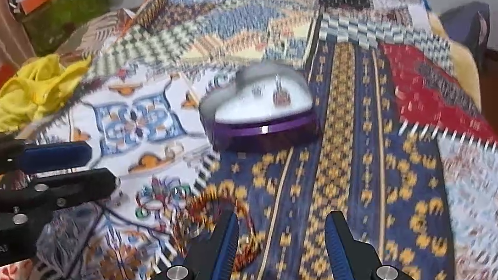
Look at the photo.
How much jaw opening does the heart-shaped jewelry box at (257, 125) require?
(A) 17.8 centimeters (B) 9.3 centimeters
B
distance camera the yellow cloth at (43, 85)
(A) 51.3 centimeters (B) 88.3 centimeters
A
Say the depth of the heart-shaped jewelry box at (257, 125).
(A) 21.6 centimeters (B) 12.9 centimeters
A
